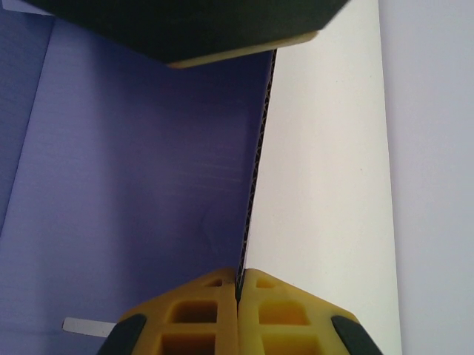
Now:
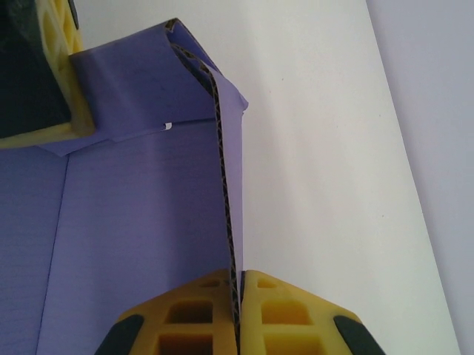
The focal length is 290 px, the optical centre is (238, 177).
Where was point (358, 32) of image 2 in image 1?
out of view
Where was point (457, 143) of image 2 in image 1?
[432, 111]
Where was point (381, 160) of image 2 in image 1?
[367, 119]
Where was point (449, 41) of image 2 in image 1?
[446, 11]
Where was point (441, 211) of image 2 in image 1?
[406, 171]
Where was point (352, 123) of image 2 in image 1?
[349, 80]
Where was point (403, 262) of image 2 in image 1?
[370, 211]
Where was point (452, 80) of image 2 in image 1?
[440, 51]
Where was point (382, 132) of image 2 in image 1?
[371, 92]
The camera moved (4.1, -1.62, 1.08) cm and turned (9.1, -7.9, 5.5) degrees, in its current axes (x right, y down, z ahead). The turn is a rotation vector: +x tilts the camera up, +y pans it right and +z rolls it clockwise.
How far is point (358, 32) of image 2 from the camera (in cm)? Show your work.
Same point in image 1: out of view, so can't triangulate
Depth: about 38.7 cm
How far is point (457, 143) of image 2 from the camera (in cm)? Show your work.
Same point in image 1: (432, 111)
Lens distortion: small
Corrected for the turn = (432, 111) rotated by (-9.1, 7.9, -5.5) degrees = (483, 132)
Parallax in x = 483 - 457 = 26 px
Pixels from centre = 483 - 238 = 245 px
Depth = (focal length * move right - pixels from centre * move ahead) / parallax = (290 * 4.1 - 245 * 1.08) / 26 = (1189 - 264.6) / 26 = 924.4 / 26 = 35.6 cm
